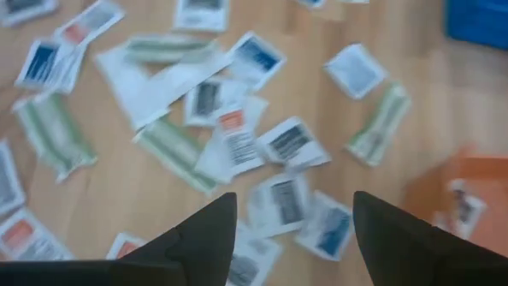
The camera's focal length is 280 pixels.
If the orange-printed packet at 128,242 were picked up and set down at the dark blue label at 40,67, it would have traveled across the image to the left.
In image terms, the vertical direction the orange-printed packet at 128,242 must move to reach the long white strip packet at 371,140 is up.
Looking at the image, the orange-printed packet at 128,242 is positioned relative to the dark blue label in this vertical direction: down.
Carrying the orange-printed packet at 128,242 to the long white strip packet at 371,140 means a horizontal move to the right in the frame.
